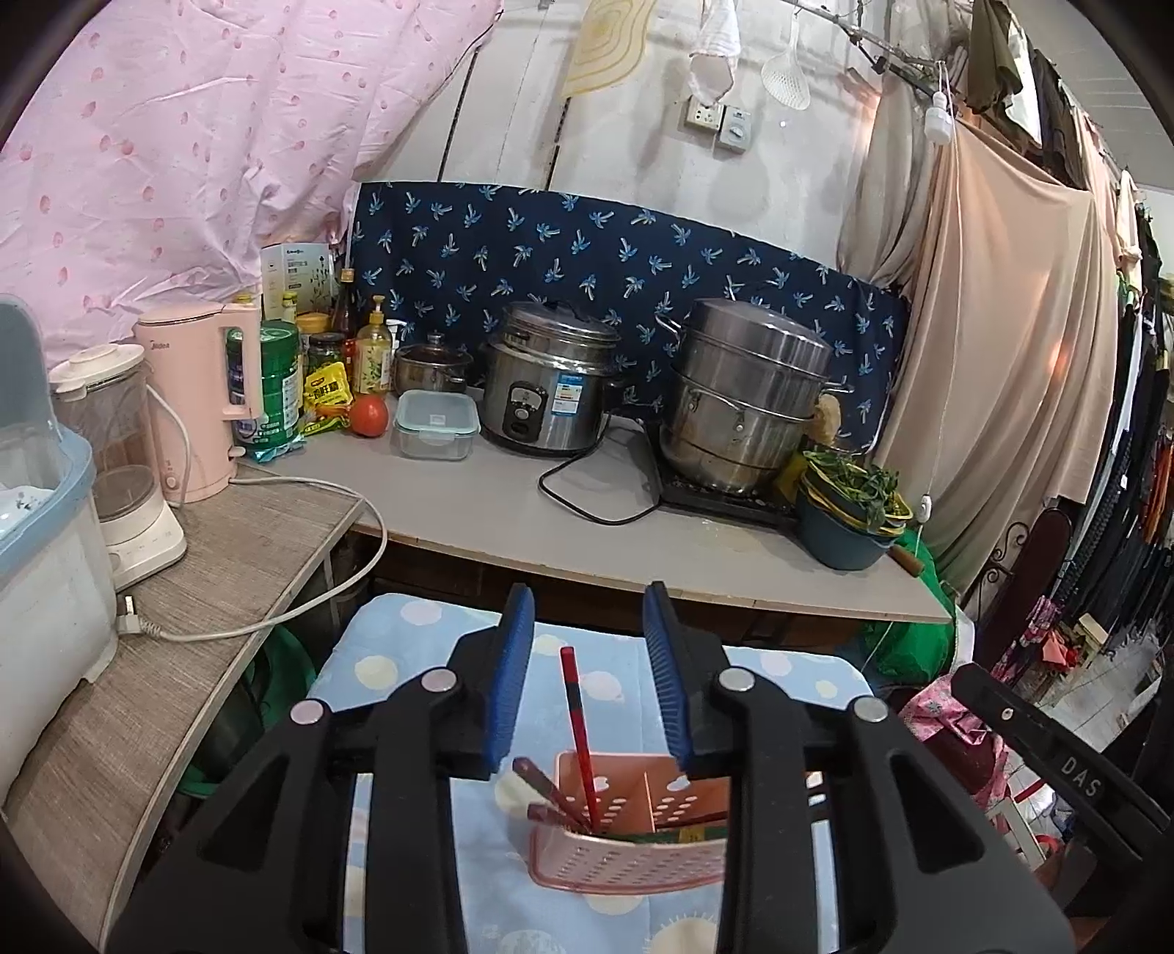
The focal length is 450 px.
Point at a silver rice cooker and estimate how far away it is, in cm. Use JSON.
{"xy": [551, 379], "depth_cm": 77.0}
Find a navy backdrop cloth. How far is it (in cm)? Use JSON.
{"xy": [588, 243], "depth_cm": 91.8}
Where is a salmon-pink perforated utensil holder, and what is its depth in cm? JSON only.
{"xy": [632, 823], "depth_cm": 24.4}
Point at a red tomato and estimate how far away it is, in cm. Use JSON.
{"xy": [367, 415], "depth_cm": 73.8}
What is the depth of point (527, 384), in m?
0.77
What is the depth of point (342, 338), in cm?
77.8
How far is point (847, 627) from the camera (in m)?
0.79
